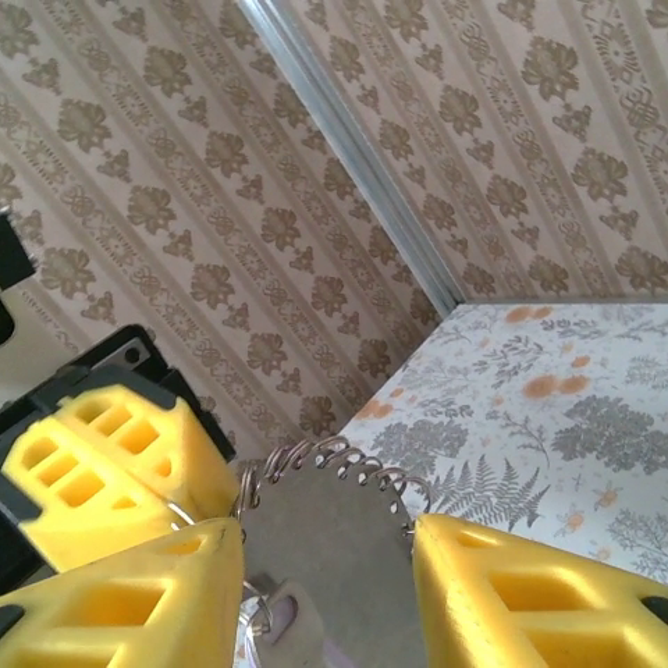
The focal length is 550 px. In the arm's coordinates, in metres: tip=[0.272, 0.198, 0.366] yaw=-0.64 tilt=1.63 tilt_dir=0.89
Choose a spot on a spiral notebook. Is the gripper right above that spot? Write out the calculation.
Spiral notebook: at (338, 459)
Going straight down, the gripper lands: below the picture
Gap right in the picture ≈ -0.007 m
Gap up in the picture ≈ 0.053 m
Picture right, in the arm's axes = (cos(yaw), sin(yaw)) = (cos(-0.64), sin(-0.64)) = (0.802, -0.597)
Picture up, in the arm's axes = (-sin(yaw), cos(yaw)) = (0.597, 0.802)
Move = gap right × picture right + gap up × picture up = -0.007 × (0.802, -0.597) + 0.053 × (0.597, 0.802) = (0.026, 0.047) m
Target = tip + move = (0.272, 0.198) + (0.026, 0.047) = (0.298, 0.245) m
Length of the move = √(0.026² + 0.047²) = 0.054 m
Lined up (within 0.02 m)? 0.054 ≥ 0.02, so no
